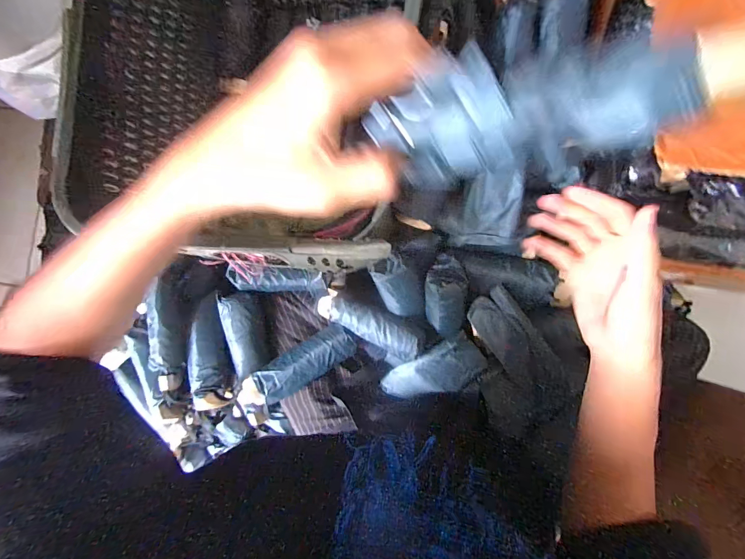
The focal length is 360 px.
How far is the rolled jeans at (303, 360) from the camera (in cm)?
56.2
